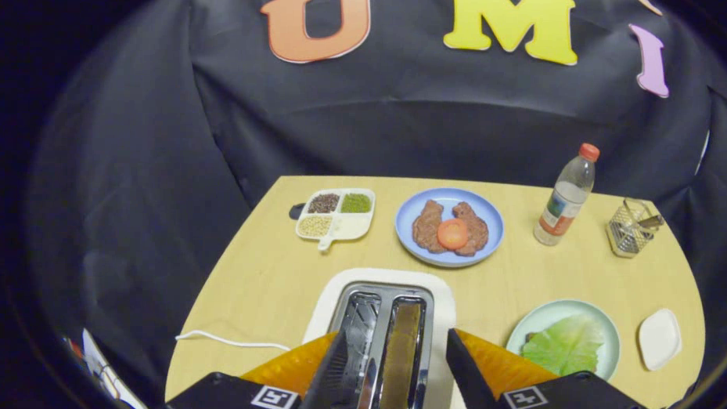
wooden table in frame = YES
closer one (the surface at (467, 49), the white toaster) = white toaster
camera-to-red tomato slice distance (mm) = 420
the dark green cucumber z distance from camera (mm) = Not found
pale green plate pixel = (600, 321)
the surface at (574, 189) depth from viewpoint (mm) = 296
